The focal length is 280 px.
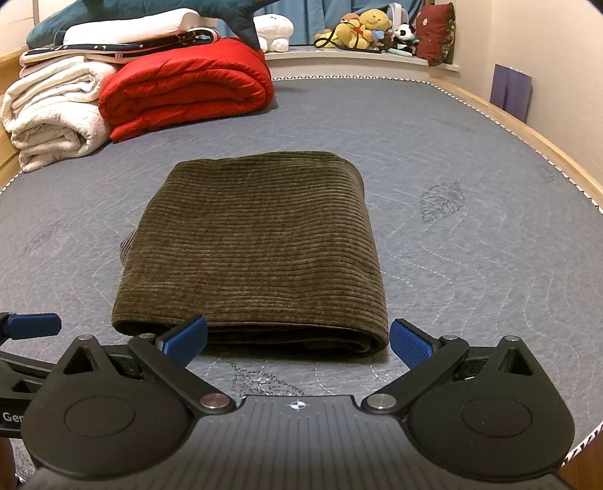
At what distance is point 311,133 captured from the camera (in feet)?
2.10

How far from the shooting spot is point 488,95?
1.15 metres

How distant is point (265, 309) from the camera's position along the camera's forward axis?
0.699 ft

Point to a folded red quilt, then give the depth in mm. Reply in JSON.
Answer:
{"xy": [188, 85], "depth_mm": 675}

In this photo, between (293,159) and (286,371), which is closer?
(286,371)

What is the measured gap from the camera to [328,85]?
3.359 ft

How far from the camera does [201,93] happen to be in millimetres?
709

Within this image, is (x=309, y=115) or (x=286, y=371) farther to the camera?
(x=309, y=115)

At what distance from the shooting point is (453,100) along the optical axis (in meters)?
0.93

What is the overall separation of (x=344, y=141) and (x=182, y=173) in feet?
1.28

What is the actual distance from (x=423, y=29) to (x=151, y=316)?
1.65m

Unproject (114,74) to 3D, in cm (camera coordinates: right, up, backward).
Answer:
(-63.4, 61.3, -66.2)

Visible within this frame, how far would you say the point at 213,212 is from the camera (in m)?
0.32

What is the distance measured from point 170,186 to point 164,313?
0.617ft

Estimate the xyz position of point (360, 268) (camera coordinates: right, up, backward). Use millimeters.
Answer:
(55, -14, -248)

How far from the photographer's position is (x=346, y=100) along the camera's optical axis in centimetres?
84.7

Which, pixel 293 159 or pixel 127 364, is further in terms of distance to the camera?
pixel 293 159

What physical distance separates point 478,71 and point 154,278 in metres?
1.72
